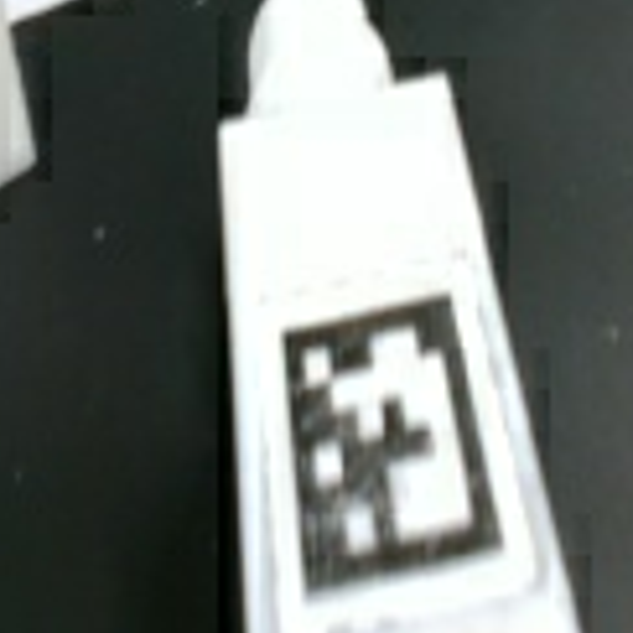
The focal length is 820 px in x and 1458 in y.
> what is distance of point (230, 542) to the camera
Options: 6.0 cm | 11.4 cm
11.4 cm
> In this picture, how far from the camera is point (44, 308)?
Options: 26.3 cm | 13.3 cm | 3.4 cm | 6.7 cm
13.3 cm
> What depth does the camera see point (153, 101) at?
Options: 15.2 cm | 29.1 cm
15.2 cm
> How far apart, point to point, are point (44, 308) and point (54, 101)?
3.1 cm
> Need to know if point (448, 402) is further from the camera than point (236, 630).
Options: Yes | No
No
> For this image, determine the depth of point (54, 101).
Options: 10.5 cm | 15.4 cm
15.4 cm
